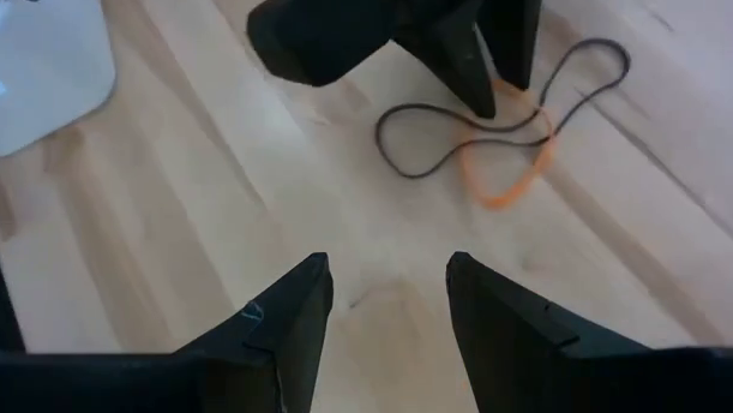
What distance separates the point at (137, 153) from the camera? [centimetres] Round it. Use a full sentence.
Along the camera's viewing axis, the point at (137, 153) is 26 centimeters out.

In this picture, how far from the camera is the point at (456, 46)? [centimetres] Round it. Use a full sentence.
The camera is separated from the point at (456, 46) by 17 centimeters.

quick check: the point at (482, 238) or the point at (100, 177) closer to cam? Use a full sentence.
Comparing how far the point at (482, 238) and the point at (100, 177) are from the camera, the nearer is the point at (482, 238).

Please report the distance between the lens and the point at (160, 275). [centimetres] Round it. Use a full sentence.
From where the picture was taken, the point at (160, 275) is about 24 centimeters away.

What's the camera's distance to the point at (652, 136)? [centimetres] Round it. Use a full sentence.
The estimated depth of the point at (652, 136) from the camera is 19 centimeters.

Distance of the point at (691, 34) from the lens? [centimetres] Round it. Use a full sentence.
The depth of the point at (691, 34) is 20 centimeters.

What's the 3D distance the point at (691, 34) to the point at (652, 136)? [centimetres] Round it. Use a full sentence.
Measured in 3D, the distance from the point at (691, 34) to the point at (652, 136) is 6 centimeters.

